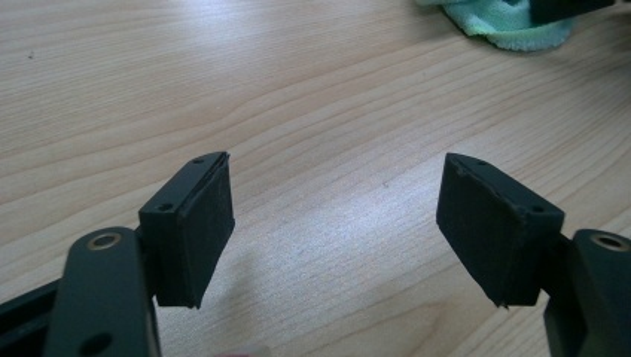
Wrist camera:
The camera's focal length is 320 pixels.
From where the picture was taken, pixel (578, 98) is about 19 cm away.
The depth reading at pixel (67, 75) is 17 cm.
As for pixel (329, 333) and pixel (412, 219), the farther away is pixel (412, 219).
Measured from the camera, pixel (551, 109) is 18 cm away.
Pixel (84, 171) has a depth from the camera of 14 cm.
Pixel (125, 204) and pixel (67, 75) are 9 cm apart.
